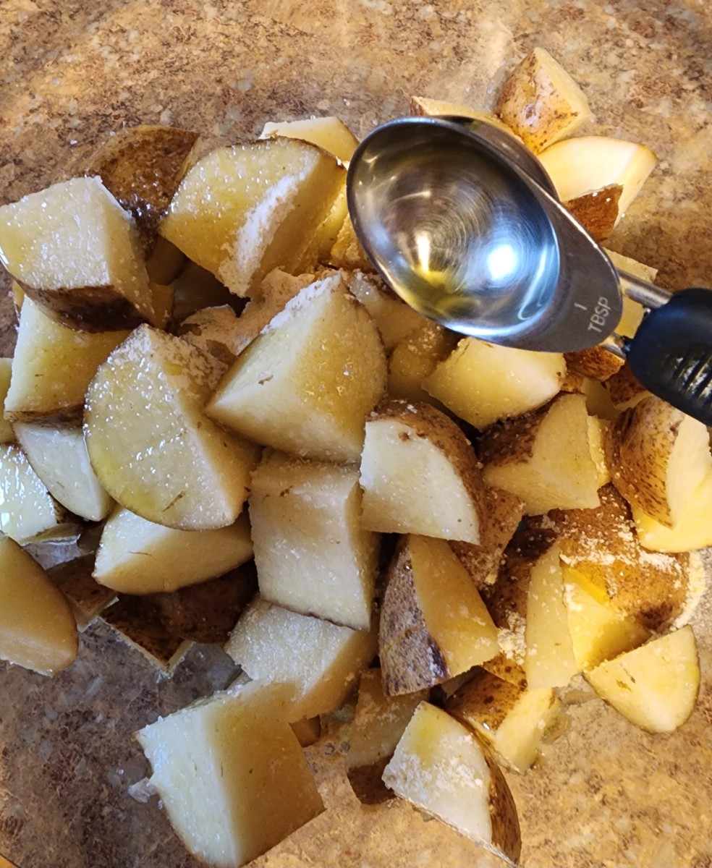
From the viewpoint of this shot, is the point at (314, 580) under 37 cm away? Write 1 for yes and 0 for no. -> 1
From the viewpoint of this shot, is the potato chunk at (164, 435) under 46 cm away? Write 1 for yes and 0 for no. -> 1
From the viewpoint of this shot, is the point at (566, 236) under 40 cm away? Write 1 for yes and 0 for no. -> 1
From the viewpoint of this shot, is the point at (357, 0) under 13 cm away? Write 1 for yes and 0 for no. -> 0
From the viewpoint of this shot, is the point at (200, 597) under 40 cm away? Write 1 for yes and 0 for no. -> 1
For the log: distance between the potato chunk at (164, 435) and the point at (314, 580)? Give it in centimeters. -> 4.9 cm
